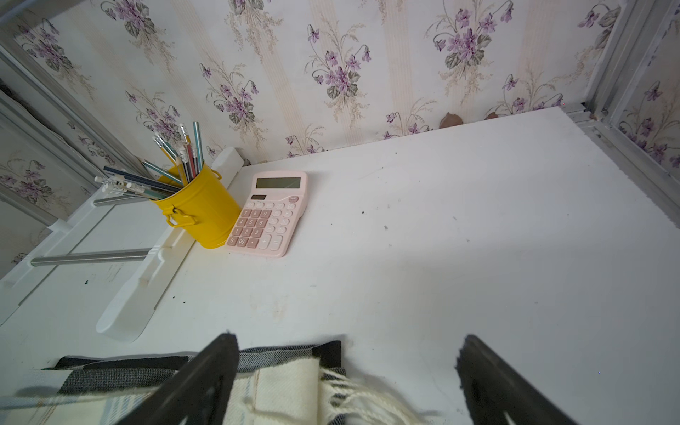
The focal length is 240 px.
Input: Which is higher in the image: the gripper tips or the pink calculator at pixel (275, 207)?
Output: The pink calculator at pixel (275, 207).
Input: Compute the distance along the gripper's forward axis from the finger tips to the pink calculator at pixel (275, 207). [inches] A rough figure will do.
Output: 12 inches.
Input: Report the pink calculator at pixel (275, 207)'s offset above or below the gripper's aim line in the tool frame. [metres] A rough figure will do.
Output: Down by 0.09 metres.
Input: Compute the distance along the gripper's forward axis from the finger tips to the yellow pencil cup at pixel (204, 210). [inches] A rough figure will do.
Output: 10 inches.
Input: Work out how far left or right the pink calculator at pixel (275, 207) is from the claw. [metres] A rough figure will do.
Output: Left by 0.12 metres.
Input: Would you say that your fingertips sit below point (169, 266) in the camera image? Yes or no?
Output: Yes.
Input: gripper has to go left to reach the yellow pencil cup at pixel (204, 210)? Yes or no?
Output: Yes.
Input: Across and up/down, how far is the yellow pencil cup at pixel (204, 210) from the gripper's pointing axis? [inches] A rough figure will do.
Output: Left by 8 inches / down by 3 inches.
